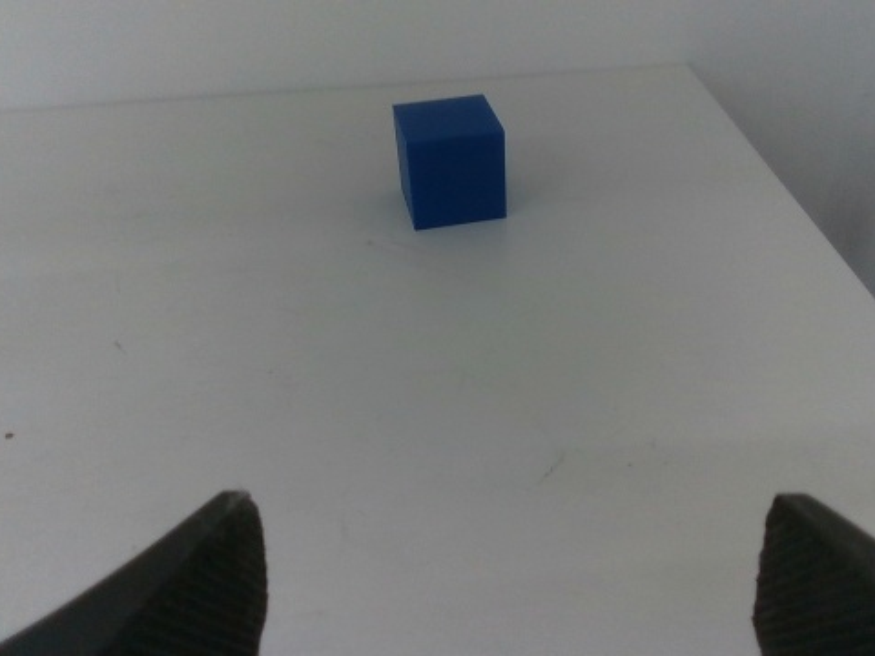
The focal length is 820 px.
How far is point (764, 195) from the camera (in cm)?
46.4
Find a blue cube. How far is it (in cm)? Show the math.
Pixel: (452, 164)
Endpoints: (445, 99), (460, 223)
Span in pixels = √((460 - 445)² + (223 - 99)²) = 125 px
True span ≈ 6.9 cm
Distance from the camera = focal length × true span / span in pixels = 820 × 6.9 / 125 = 45.3 cm
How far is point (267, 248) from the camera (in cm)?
44.3
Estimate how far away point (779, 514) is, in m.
0.111
